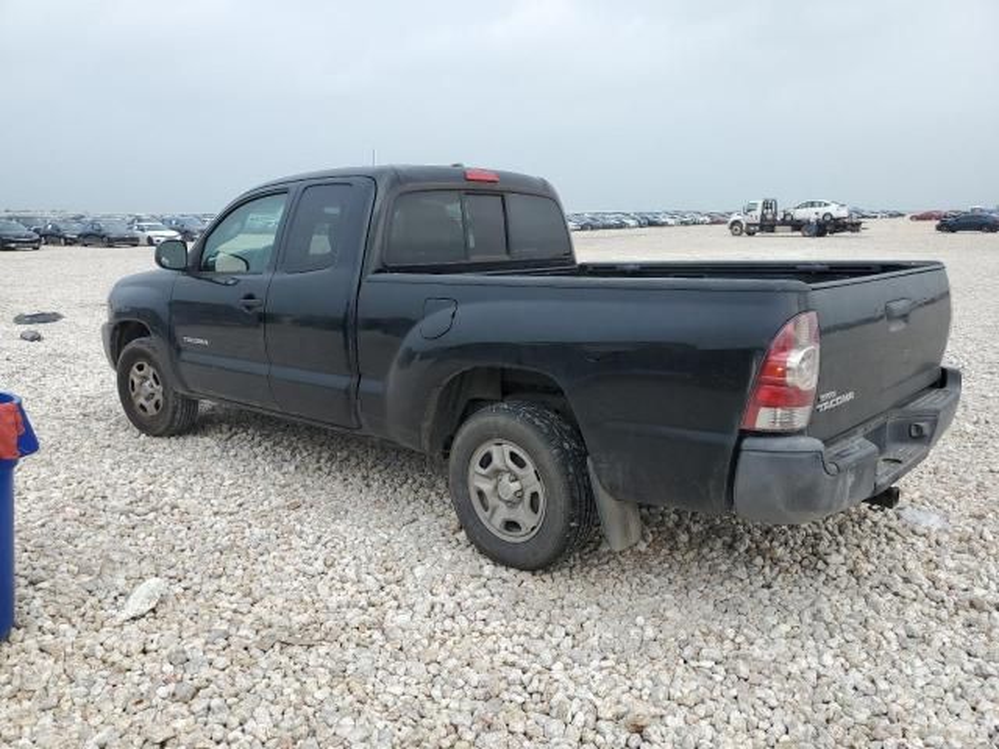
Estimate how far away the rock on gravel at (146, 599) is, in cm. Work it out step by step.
Opposite edges: (159, 577), (127, 621)
Actual span ≈ 23.3 cm
Span in the image = √((159 − 127)² + (621 − 577)²) = 54 px
Focal length ≈ 830 px
Depth = focal length × actual span ÷ span in the image = 830 × 23.3 ÷ 54 = 358.1 cm
